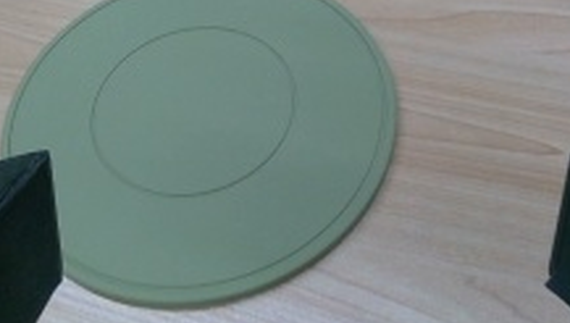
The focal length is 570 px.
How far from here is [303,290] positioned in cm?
19.5

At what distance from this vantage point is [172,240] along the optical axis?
0.203 m

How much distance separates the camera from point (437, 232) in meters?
0.201

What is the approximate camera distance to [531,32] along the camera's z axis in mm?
242

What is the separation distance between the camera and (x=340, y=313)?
0.623 ft

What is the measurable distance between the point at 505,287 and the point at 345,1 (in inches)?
5.51

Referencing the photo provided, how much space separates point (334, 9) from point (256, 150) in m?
0.079

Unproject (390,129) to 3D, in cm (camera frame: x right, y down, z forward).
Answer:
(3.9, -1.2, 21.8)

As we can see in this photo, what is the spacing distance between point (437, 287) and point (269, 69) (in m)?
0.107

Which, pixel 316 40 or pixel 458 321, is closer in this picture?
pixel 458 321

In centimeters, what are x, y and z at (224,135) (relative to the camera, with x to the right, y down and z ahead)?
(-2.4, -1.0, 22.2)

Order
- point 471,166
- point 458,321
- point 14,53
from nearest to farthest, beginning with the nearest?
point 458,321
point 471,166
point 14,53

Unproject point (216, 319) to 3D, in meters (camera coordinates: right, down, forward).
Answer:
(-0.023, 0.052, 0.192)

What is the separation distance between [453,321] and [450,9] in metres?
0.136

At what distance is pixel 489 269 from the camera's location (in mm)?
194

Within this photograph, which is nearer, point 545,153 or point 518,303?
point 518,303

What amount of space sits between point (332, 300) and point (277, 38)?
0.114m

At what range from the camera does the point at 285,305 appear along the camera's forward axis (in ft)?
0.631

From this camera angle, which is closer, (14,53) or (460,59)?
(460,59)

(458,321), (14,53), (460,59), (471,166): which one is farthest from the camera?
(14,53)

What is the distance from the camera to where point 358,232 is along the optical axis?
8.01 inches

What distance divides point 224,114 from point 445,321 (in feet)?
0.362

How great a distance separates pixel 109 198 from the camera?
0.214 meters
